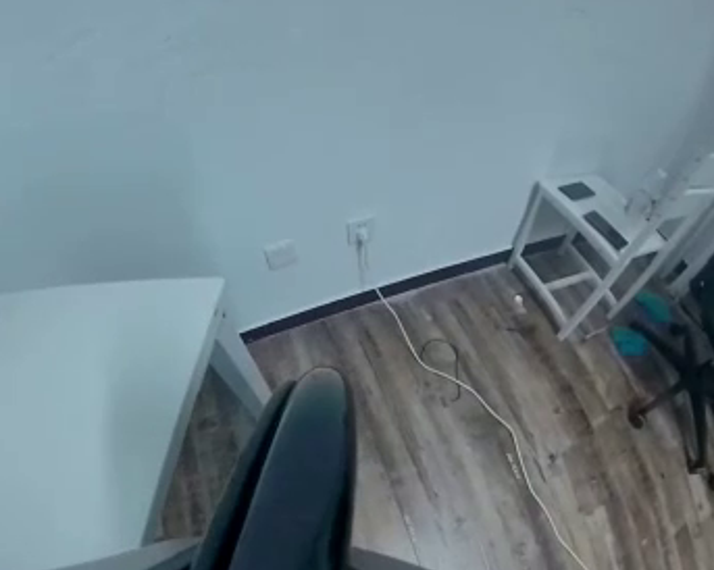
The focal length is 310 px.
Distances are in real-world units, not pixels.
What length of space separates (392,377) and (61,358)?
3.259ft

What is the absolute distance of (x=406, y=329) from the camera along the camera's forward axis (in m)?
1.23

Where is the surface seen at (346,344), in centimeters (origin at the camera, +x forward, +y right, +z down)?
(118.1, -3.4, 21.8)

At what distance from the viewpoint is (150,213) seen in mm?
666

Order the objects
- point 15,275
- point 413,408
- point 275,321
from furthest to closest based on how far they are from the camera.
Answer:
point 275,321
point 413,408
point 15,275

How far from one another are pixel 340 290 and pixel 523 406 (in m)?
0.77

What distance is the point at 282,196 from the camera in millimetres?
820

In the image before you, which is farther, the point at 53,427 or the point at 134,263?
the point at 134,263

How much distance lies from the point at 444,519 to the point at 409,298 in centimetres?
81.9

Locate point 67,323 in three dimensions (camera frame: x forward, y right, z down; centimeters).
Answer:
(33.0, -40.9, 2.9)

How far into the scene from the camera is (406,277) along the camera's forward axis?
4.207ft

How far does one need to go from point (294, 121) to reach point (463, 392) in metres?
0.95

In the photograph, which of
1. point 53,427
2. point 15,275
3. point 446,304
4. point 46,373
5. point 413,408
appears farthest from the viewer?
point 446,304

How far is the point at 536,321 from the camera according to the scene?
51.06 inches

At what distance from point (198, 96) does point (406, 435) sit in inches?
41.88

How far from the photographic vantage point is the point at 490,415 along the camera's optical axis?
103.0cm

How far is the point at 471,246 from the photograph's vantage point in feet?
4.30

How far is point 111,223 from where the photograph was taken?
24.60 inches

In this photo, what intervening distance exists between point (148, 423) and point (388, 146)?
83.4 cm

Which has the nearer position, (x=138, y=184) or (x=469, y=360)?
(x=138, y=184)

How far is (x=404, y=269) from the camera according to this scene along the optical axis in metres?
1.25

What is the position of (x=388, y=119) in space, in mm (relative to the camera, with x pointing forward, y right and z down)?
(798, 89, -404)

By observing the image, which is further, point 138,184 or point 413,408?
point 413,408
